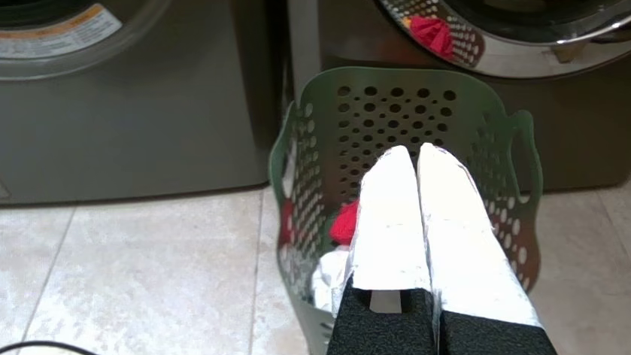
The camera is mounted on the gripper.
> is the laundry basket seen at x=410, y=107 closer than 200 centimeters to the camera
Yes.
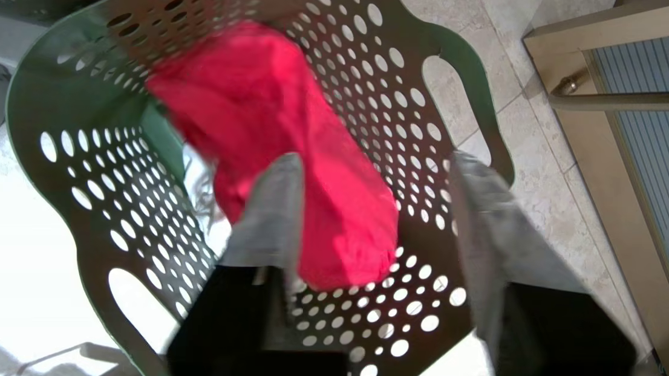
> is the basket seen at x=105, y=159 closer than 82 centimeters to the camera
Yes.
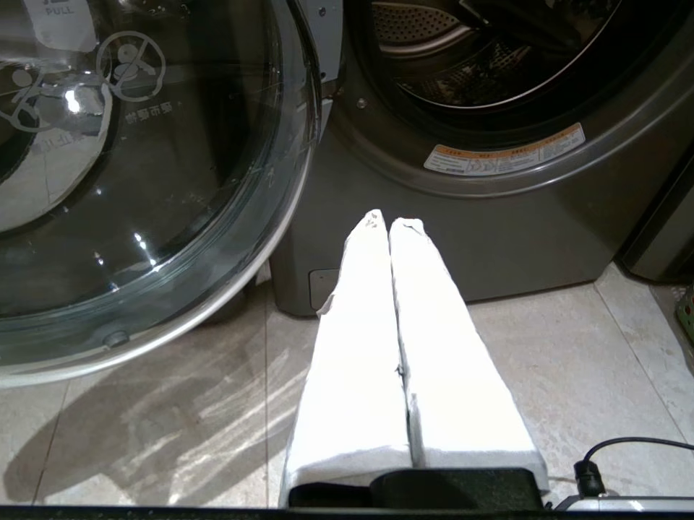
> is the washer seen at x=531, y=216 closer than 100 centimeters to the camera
Yes.
